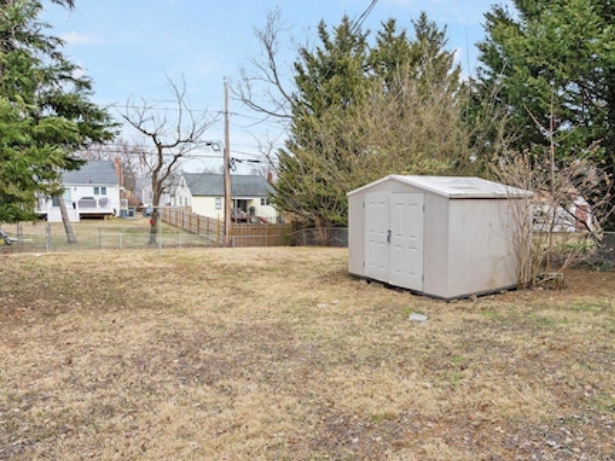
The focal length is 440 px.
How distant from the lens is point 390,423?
3082mm

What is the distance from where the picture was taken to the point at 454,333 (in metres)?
5.06

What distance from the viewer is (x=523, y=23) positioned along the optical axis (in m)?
10.8

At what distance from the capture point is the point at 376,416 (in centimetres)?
320

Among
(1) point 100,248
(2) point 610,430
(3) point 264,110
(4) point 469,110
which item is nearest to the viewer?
(2) point 610,430

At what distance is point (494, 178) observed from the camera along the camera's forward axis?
1050 cm

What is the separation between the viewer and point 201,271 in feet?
32.5

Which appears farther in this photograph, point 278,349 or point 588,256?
point 588,256

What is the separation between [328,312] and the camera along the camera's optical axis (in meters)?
6.15

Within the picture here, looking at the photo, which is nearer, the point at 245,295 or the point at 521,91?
the point at 245,295

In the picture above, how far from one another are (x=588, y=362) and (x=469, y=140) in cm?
851

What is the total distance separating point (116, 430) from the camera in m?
3.16

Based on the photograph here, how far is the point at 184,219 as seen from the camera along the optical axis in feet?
87.6

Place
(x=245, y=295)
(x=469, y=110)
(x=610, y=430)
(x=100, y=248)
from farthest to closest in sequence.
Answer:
(x=100, y=248) → (x=469, y=110) → (x=245, y=295) → (x=610, y=430)

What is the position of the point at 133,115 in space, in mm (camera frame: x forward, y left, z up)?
(17972, 6765, 4539)

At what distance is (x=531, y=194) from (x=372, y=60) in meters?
12.9

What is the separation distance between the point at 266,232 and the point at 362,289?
11299mm

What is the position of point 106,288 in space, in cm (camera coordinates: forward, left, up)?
(794, 336, -96)

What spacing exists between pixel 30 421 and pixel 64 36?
31.6 feet

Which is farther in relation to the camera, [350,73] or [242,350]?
[350,73]

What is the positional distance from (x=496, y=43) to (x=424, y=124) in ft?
9.26

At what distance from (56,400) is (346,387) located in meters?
2.23

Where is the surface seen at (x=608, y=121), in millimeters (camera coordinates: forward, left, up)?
(8582, -6312, 2279)
